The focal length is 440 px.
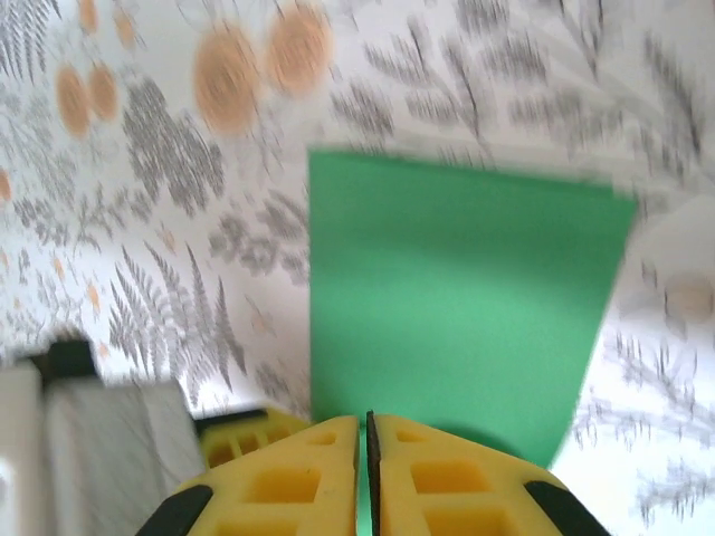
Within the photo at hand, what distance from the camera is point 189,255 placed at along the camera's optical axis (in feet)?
0.727

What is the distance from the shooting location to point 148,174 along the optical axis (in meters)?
0.228

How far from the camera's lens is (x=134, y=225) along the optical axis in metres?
0.249

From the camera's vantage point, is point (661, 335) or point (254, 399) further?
point (254, 399)

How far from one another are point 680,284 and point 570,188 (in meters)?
0.033

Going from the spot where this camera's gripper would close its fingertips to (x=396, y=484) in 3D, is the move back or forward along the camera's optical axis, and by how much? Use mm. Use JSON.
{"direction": "back", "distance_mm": 31}

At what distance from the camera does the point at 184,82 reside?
19.2 cm

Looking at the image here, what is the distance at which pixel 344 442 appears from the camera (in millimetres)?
76

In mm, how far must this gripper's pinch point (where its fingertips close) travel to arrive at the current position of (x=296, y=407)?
113

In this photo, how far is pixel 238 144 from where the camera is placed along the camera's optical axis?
18.0 cm

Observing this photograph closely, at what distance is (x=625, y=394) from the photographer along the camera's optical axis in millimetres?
113

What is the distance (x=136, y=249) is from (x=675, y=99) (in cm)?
25.8

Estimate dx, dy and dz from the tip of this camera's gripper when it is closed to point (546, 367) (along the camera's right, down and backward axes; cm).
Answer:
(5.2, -0.7, -3.1)

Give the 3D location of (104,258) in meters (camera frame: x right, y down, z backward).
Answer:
(-0.169, -0.006, -0.285)

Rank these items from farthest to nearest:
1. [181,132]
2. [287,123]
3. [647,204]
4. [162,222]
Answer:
[162,222] > [181,132] > [287,123] > [647,204]

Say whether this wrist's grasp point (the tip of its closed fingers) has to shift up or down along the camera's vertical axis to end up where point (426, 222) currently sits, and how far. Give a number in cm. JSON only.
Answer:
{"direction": "up", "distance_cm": 5.0}

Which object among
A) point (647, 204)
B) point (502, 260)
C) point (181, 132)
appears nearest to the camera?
point (647, 204)

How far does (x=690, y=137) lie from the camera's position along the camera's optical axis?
0.305 feet

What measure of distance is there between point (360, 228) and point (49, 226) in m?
0.298

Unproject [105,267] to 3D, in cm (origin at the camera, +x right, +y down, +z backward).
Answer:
(-16.9, 0.0, -28.7)

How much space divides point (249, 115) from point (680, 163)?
14.3 cm

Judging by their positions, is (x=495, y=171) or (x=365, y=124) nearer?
(x=495, y=171)

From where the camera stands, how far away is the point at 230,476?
0.065m

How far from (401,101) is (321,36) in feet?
0.126

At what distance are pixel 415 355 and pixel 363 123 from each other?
8.0cm

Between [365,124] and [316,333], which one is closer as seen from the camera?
[365,124]

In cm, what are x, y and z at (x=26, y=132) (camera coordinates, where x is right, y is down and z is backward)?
(-24.4, -9.9, -31.4)
